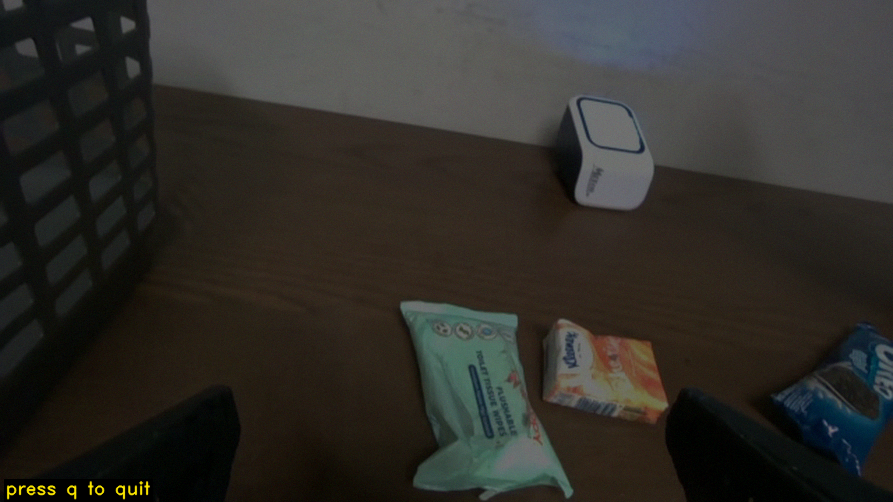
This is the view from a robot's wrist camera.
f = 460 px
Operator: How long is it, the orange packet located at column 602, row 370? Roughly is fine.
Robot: 8 centimetres
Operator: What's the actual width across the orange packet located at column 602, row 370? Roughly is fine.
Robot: 5 centimetres
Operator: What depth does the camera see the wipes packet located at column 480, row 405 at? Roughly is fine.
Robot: 25 centimetres
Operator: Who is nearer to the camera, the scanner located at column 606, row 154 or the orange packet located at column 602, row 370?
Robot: the orange packet
